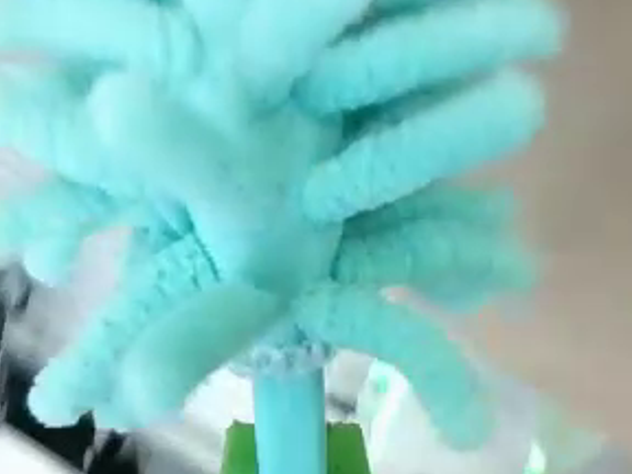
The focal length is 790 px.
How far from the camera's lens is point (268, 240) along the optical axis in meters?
0.096

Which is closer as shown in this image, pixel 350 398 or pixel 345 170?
pixel 345 170

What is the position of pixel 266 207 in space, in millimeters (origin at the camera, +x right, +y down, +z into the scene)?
(-6, -4, 94)

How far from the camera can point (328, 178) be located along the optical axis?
0.095 m

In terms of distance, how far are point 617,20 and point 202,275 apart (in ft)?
1.029

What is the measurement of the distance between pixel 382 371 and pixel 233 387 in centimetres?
18.3

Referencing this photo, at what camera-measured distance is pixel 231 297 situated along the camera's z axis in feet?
0.317

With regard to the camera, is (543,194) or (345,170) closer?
(345,170)

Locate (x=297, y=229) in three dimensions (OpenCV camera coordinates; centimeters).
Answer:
(-0.2, -0.1, 9.7)

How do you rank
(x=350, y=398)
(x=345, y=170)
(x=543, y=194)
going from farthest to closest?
(x=350, y=398) > (x=543, y=194) > (x=345, y=170)

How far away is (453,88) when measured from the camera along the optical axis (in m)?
0.096

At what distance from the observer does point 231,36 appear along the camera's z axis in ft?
0.287

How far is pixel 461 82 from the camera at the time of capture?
96 millimetres

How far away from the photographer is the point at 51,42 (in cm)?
9.4

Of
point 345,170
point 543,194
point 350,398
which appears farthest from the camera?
point 350,398

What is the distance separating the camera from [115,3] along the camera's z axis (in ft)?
0.299

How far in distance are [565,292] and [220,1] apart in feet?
1.273

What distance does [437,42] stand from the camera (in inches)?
3.63

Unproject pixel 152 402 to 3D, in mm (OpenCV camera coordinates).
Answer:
(-20, 20, 93)

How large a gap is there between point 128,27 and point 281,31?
19 millimetres

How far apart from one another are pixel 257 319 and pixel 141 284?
0.016m

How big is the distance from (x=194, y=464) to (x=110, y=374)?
0.843m
